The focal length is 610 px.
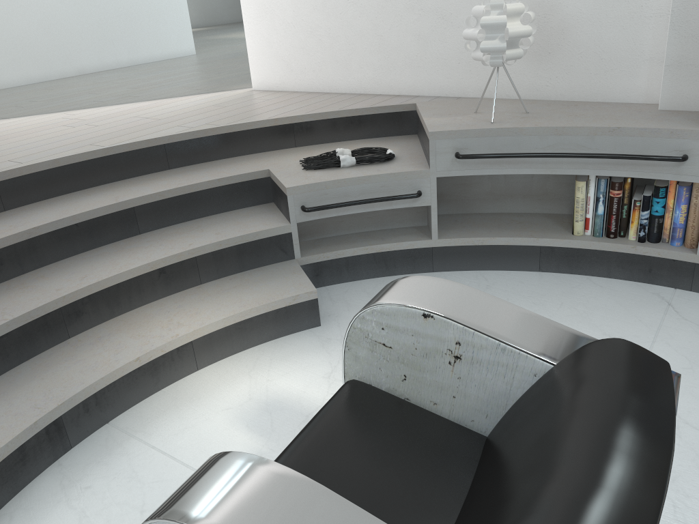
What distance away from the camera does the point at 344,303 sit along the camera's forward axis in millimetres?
2728

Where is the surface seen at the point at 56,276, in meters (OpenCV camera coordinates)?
(-1.16, 0.13, 2.41)

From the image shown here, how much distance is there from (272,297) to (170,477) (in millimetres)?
842

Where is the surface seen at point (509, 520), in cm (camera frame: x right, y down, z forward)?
(21, 36, 80)

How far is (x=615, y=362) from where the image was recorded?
3.32ft

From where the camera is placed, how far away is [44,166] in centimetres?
275

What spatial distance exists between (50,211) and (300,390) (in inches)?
54.7

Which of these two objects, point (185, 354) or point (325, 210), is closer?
point (185, 354)

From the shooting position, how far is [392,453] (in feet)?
4.17

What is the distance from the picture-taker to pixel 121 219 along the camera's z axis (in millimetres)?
2695

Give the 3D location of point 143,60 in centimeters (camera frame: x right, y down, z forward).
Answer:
(-228, -203, 669)

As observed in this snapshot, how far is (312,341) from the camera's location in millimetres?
2462

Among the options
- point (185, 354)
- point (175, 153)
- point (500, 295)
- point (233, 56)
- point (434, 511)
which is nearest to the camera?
point (434, 511)

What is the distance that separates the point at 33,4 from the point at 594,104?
5.18 m

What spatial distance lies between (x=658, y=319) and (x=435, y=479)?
160cm

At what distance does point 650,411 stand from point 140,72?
5.86 metres

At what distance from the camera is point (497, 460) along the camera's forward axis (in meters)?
1.09

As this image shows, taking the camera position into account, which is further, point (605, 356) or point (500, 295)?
point (500, 295)

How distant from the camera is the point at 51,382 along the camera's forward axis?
2.04 metres

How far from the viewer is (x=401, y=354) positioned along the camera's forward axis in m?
1.41

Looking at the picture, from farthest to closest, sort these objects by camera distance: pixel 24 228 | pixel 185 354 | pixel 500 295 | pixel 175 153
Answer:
pixel 175 153 → pixel 500 295 → pixel 24 228 → pixel 185 354

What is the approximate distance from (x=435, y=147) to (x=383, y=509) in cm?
184

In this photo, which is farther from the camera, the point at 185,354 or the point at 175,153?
the point at 175,153
